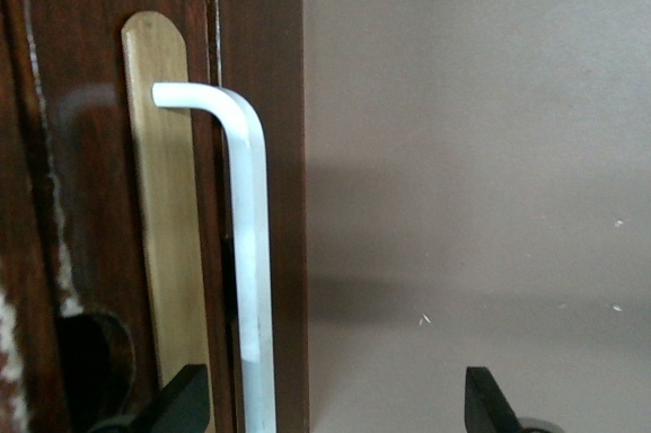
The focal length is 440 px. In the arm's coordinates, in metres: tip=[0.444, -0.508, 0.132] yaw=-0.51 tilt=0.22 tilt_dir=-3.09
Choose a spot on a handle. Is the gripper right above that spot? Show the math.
Handle: pixel (229, 106)
Where the gripper would land: (387, 277)
Offset right in the image ≈ -0.026 m
Offset up in the image ≈ 0.104 m
Image right, in the arm's axes = (cos(yaw), sin(yaw)) = (cos(-0.51), sin(-0.51)) = (0.873, -0.488)
Image up, in the arm's axes = (-sin(yaw), cos(yaw)) = (0.488, 0.873)
Move = offset right × image right + offset up × image up = -0.026 × (0.873, -0.488) + 0.104 × (0.488, 0.873) = (0.028, 0.103) m
Goal = tip + move = (0.444, -0.508) + (0.028, 0.103) = (0.472, -0.405) m
Distance to move = √(0.028² + 0.103²) = 0.107 m
Lined up (within 0.02 m)? 0.107 ≥ 0.02, so no
